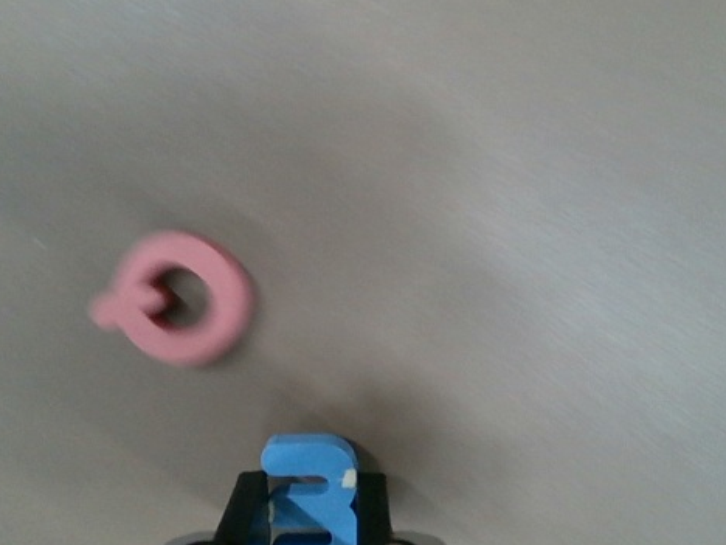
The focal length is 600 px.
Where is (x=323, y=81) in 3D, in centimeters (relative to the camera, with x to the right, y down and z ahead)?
(-1.0, -4.7, 15.0)

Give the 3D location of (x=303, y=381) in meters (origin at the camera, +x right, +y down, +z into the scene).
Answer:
(-0.016, 0.029, 0.158)

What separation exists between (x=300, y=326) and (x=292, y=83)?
0.202 feet

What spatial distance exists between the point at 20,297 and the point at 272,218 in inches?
2.84

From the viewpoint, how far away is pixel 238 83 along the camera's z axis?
15.0 cm

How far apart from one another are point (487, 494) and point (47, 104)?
0.505 feet

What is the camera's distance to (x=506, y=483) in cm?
15.9

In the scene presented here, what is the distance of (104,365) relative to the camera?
16.0 centimetres

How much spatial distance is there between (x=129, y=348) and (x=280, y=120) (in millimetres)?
72

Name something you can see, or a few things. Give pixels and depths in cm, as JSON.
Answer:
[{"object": "pink letter", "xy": [172, 298], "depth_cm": 15.7}, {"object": "blue letter", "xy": [309, 511], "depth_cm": 14.5}]

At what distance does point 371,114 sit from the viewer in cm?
15.0

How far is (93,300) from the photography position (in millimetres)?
158

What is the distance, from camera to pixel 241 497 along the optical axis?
142 mm

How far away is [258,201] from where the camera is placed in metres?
0.153

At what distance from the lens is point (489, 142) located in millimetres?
150
